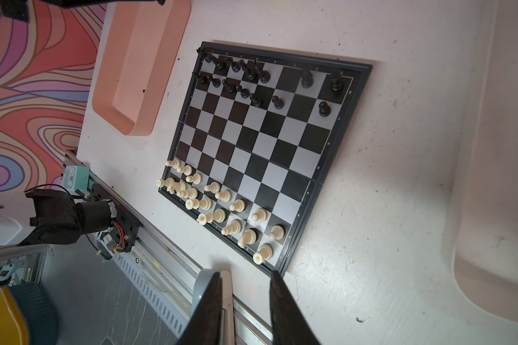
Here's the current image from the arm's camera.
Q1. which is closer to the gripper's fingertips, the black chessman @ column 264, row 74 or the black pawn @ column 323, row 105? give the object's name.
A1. the black pawn

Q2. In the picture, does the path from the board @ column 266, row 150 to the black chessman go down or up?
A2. up

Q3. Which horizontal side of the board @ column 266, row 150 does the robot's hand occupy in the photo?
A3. left

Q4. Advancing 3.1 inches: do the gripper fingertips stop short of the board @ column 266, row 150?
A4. yep

